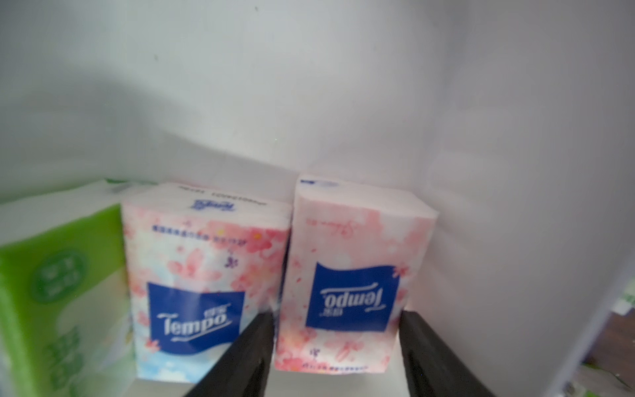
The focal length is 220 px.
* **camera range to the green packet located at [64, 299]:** 5.9 centimetres
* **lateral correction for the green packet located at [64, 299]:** left
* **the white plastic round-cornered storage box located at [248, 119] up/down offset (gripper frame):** up 7.4 centimetres
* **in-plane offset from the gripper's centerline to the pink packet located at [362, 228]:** right 0.8 centimetres, then up 4.6 centimetres
